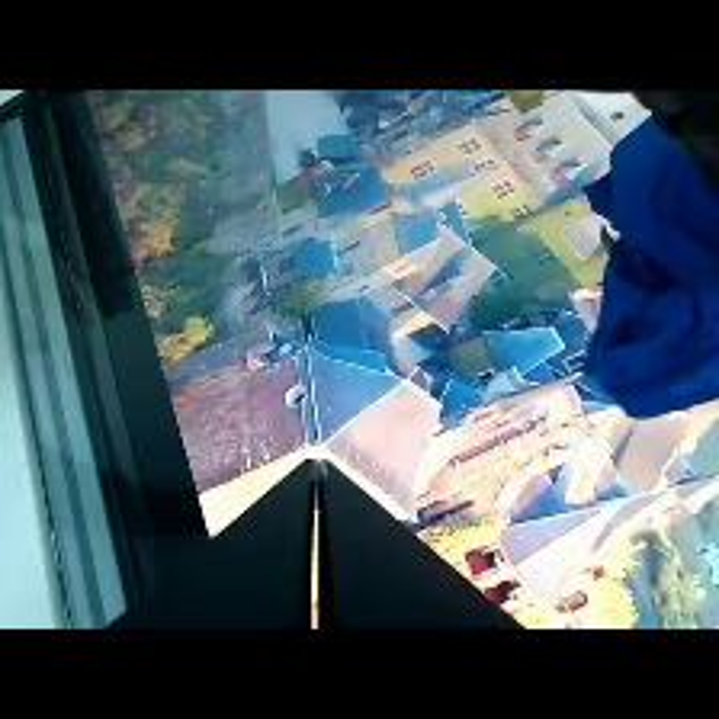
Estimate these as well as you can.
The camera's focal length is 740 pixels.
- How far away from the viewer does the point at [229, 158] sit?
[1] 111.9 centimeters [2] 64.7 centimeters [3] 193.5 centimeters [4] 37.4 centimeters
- 2
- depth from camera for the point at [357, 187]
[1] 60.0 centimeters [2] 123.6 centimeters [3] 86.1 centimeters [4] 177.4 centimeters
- 1
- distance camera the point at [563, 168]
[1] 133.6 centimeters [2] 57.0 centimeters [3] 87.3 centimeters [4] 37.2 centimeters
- 2
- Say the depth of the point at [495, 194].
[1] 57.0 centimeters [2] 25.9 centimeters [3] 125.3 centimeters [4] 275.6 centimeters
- 1
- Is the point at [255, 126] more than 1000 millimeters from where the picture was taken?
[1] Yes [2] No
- 2
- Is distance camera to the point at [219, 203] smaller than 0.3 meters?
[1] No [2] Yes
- 1
